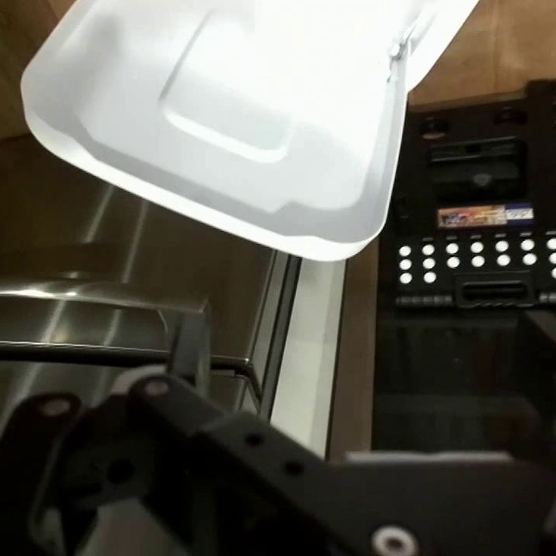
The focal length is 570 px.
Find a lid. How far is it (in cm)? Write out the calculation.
Pixel: (232, 147)
Opposite edges: (31, 130), (401, 130)
Apparent size = 401 − 31 = 370 px
Actual size ≈ 28.3 cm
Distance from the camera = focal length × actual size ÷ apparent size = 570 × 28.3 ÷ 370 = 43.6 cm
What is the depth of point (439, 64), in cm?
109.3
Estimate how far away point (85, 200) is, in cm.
109.7
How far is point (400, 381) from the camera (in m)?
0.786
